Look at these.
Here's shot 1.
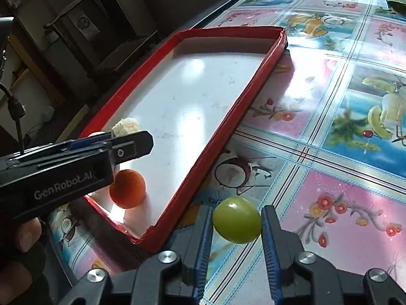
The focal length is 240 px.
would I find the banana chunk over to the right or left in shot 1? Left
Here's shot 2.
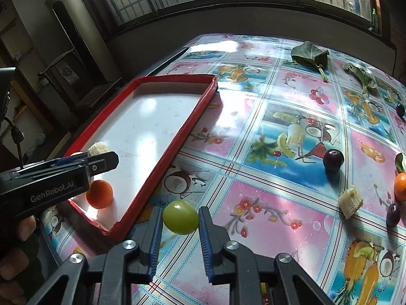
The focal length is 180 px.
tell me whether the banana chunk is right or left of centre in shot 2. Left
